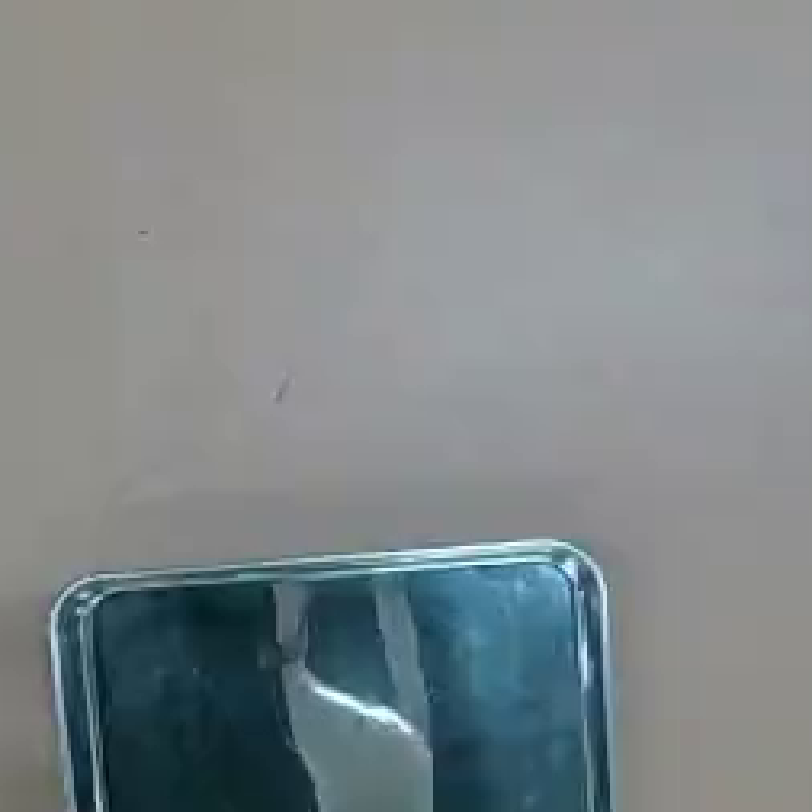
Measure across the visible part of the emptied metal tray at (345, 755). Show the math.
Physical size ~ 26.3 cm
Opposite edges: (69, 783), (606, 741)
Size in the image = sqrt((606 - 69)**2 + (783 - 741)**2) = 539 px
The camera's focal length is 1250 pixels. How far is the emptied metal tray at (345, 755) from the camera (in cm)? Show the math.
Depth = focal length * physical size / size in the image = 1250 * 26.3 / 539 = 61.0 cm
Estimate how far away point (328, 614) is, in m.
0.600
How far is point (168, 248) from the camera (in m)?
0.592
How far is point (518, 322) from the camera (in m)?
0.599
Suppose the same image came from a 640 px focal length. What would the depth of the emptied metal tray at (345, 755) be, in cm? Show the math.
Depth = focal length * physical size / size in the image = 640 * 26.3 / 539 = 31.2 cm
